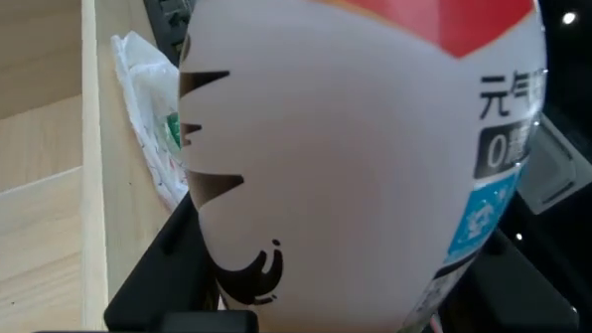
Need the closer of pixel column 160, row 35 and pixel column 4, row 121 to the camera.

pixel column 160, row 35

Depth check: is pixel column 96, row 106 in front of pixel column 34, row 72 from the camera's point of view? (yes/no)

yes

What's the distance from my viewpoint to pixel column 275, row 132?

2 in

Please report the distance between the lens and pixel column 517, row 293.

3 in

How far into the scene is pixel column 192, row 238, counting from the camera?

3 in

